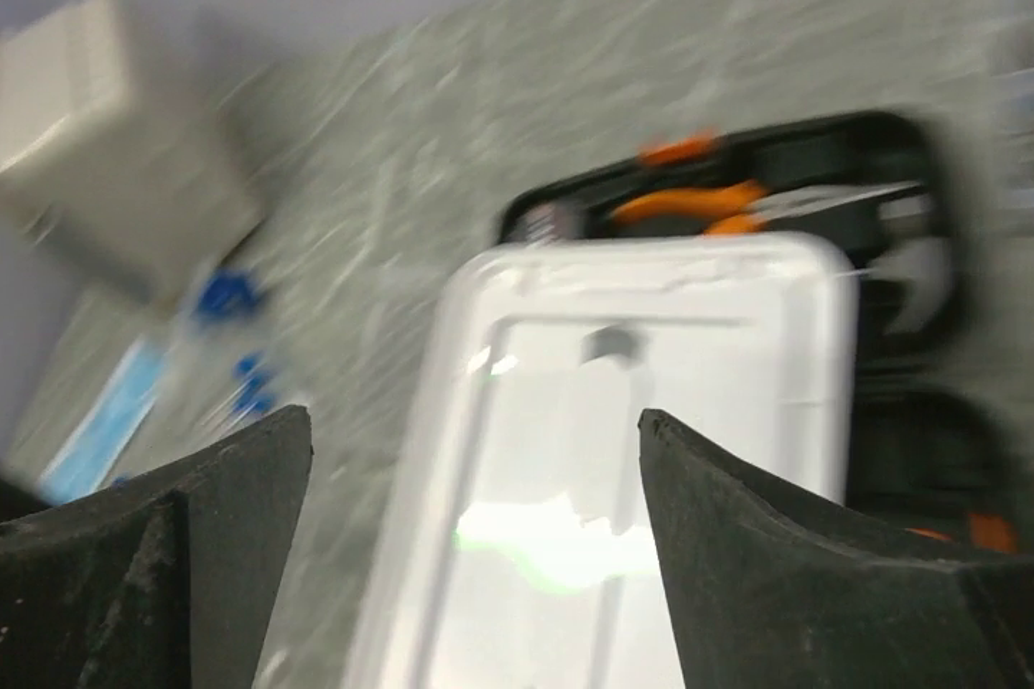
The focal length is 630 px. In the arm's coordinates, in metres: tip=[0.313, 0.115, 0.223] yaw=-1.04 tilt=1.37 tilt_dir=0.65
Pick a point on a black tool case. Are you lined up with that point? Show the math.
Black tool case: pixel (927, 462)
Spot straight below the gripper: (697, 542)
Gap right in the image ≈ 0.106 m
Gap up in the image ≈ 0.025 m
Image right, in the arm's axes = (cos(yaw), sin(yaw)) = (cos(-1.04), sin(-1.04)) = (0.506, -0.862)
Image up, in the arm's axes = (-sin(yaw), cos(yaw)) = (0.862, 0.506)
Move = gap right × image right + gap up × image up = 0.106 × (0.506, -0.862) + 0.025 × (0.862, 0.506) = (0.075, -0.079) m
Target = tip + move = (0.313, 0.115) + (0.075, -0.079) = (0.388, 0.036) m
Length of the move = √(0.075² + (-0.079)²) = 0.109 m
Lined up (within 0.02 m)? 0.109 ≥ 0.02, so no
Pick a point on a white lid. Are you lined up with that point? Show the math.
White lid: pixel (593, 330)
Spot straight below the gripper: (697, 542)
Gap right in the image ≈ -0.032 m
Gap up in the image ≈ 0.110 m
Image right, in the arm's axes = (cos(yaw), sin(yaw)) = (cos(-1.04), sin(-1.04)) = (0.506, -0.862)
Image up, in the arm's axes = (-sin(yaw), cos(yaw)) = (0.862, 0.506)
Move = gap right × image right + gap up × image up = -0.032 × (0.506, -0.862) + 0.110 × (0.862, 0.506) = (0.079, 0.083) m
Target = tip + move = (0.313, 0.115) + (0.079, 0.083) = (0.392, 0.198) m
Length of the move = √(0.079² + 0.083²) = 0.115 m
Lined up (within 0.02 m)? 0.115 ≥ 0.02, so no
